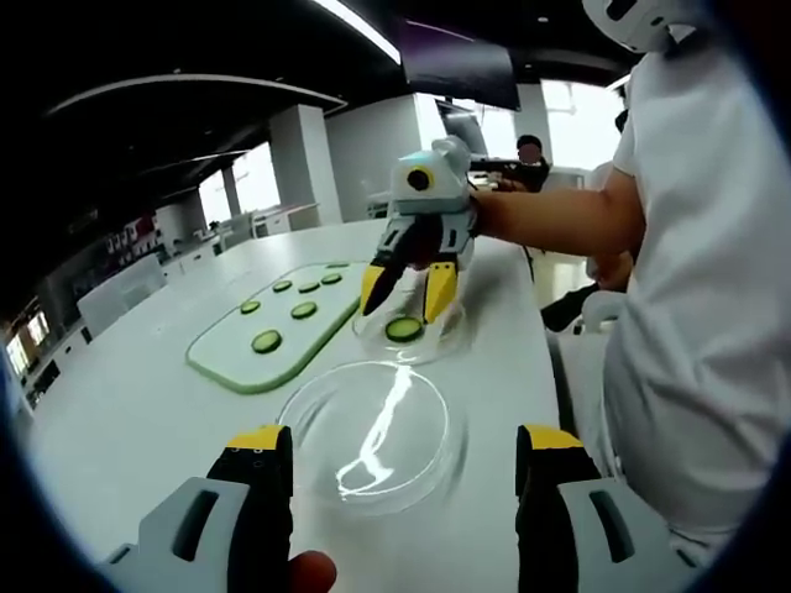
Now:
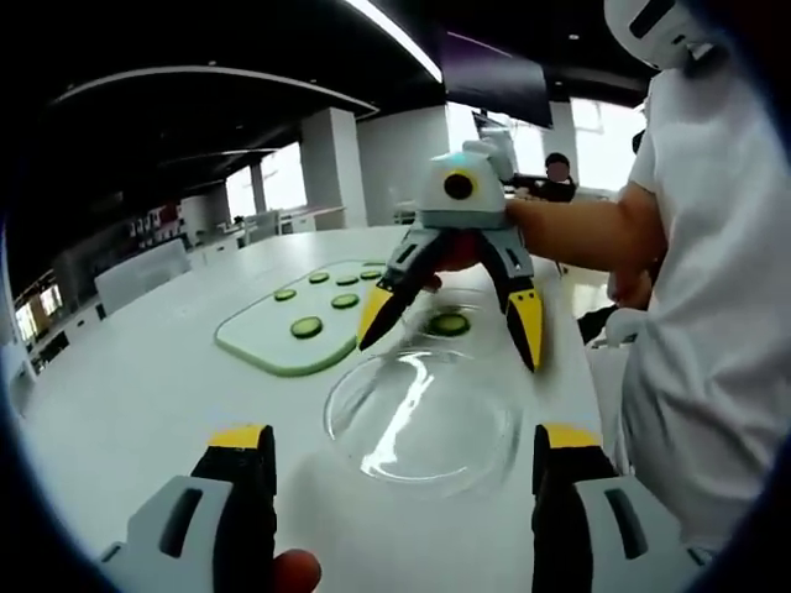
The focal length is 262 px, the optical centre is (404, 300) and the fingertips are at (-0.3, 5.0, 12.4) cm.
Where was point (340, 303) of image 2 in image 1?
[299, 313]
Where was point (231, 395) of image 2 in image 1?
[202, 416]
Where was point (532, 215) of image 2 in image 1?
[500, 203]
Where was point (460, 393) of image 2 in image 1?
[409, 403]
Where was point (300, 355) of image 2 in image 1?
[260, 371]
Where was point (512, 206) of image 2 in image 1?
[479, 196]
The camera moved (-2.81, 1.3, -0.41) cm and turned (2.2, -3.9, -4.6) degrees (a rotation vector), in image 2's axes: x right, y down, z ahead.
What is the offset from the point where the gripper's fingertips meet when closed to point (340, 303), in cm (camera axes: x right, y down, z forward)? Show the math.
In image 1: (299, 313)
Lens distortion: too large to triangulate
Estimated depth ≈ 28.7 cm
Right of the camera = (x - centre x) · depth / focal length = (340 - 404) · 28.7 / 262 = -7.0 cm
Down from the camera = (y - centre y) · depth / focal length = (303 - 300) · 28.7 / 262 = 0.3 cm
From the fingertips = (right, down, depth) - fingertips = (-7.0, 0.3, 28.7) - (-0.3, 5.0, 12.4) = (-6.7, -4.7, 16.3) cm
Between the fingers? no
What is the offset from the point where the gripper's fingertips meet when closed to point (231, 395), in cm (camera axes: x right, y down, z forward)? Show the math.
In image 1: (202, 416)
Lens distortion: too large to triangulate
Estimated depth ≈ 16.5 cm
Right of the camera ≈ -13.7 cm
Down from the camera ≈ 7.6 cm
From the fingertips = (right, down, depth) - fingertips = (-13.7, 7.6, 16.5) - (-0.3, 5.0, 12.4) = (-13.4, 2.6, 4.1) cm
Between the fingers? no
